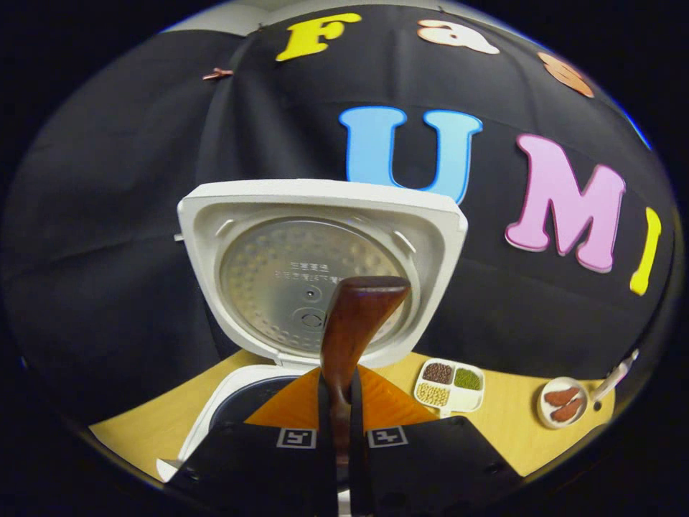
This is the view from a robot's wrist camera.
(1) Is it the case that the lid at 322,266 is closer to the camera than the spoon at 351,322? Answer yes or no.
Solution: No.
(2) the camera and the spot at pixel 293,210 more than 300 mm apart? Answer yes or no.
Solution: No.
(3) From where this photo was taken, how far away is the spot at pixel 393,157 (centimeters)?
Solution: Around 47.4 cm.
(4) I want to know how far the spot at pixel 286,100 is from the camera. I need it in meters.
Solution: Around 0.436 m.
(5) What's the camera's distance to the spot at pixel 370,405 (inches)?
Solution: Around 3.3 in.
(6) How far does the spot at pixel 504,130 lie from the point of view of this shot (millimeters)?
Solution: Around 345 mm.
